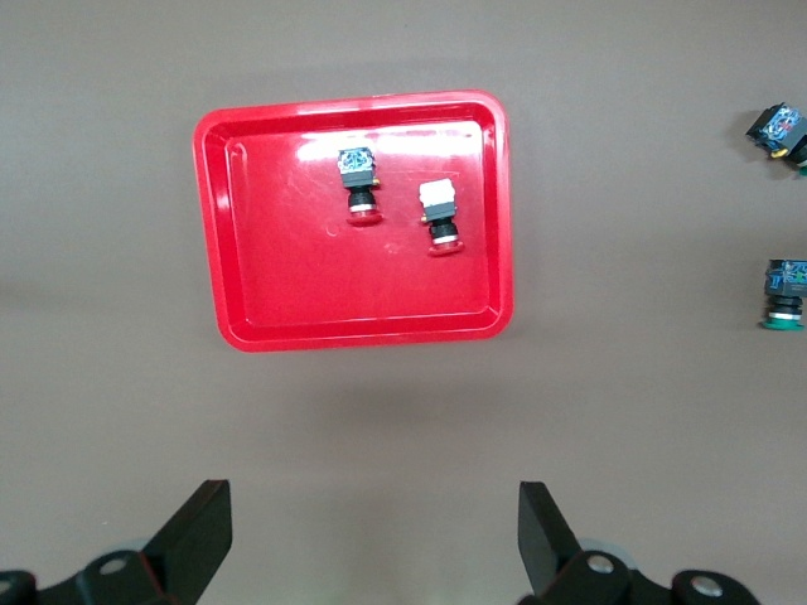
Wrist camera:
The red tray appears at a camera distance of 55.0 centimeters.
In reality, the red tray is 33.3 centimeters wide.
